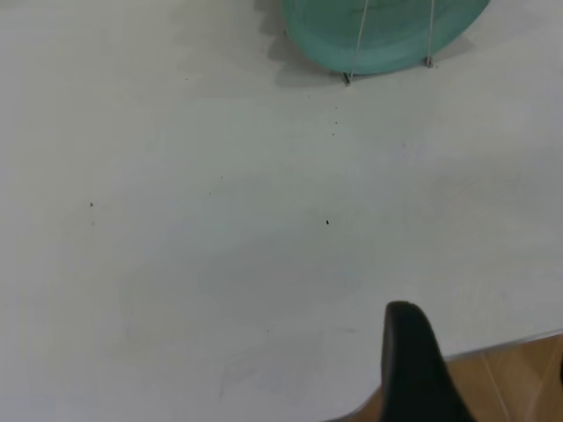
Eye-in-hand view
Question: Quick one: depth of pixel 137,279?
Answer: 46 cm

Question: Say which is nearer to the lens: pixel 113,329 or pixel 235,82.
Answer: pixel 113,329

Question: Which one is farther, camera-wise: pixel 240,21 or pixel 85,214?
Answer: pixel 240,21

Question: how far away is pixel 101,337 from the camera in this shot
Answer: 44 cm

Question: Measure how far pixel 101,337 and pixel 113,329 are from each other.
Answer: 1 cm

